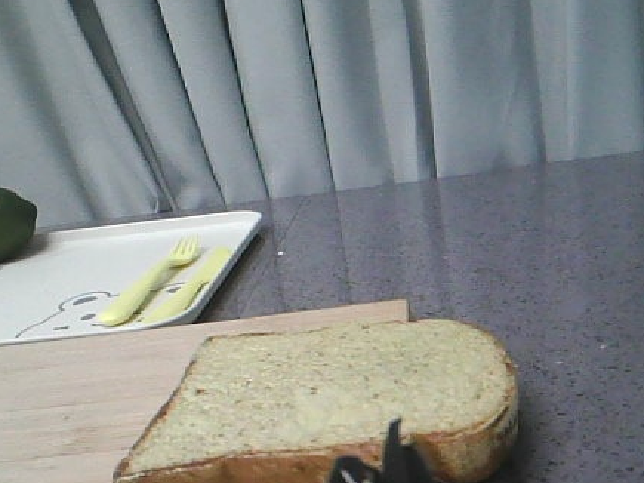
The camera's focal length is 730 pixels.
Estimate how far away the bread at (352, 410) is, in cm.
27.4
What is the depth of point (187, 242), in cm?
60.8
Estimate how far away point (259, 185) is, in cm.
77.6
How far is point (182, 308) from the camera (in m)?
0.475
